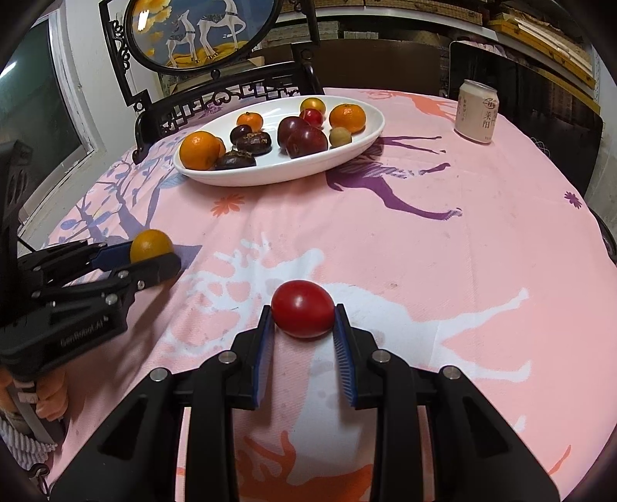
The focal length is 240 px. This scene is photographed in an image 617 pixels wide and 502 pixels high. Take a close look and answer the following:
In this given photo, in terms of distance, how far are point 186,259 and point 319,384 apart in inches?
5.26

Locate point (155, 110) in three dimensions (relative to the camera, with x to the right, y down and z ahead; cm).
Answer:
(-31.0, -29.4, 35.4)

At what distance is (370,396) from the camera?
62 mm

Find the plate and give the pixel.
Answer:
[370,135]

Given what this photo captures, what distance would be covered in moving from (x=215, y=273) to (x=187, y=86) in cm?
146.0

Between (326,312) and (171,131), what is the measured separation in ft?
1.66

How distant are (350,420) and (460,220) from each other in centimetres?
16.3

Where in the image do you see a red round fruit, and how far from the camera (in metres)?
[302, 313], 0.109 metres

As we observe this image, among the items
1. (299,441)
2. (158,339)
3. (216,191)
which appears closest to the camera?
(299,441)

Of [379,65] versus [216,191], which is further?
[379,65]

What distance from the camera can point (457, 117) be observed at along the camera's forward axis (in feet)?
0.85

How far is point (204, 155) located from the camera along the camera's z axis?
190 mm

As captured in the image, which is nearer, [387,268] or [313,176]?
[387,268]

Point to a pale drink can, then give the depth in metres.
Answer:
(477, 111), 0.220 metres

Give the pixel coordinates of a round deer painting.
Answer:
(204, 34)

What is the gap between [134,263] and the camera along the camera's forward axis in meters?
0.12

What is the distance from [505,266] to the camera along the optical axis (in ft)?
0.41

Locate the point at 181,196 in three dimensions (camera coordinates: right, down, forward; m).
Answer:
(-0.136, -0.061, 0.231)

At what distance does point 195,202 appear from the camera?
0.720ft

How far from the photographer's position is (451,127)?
288mm

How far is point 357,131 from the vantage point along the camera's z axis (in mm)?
252
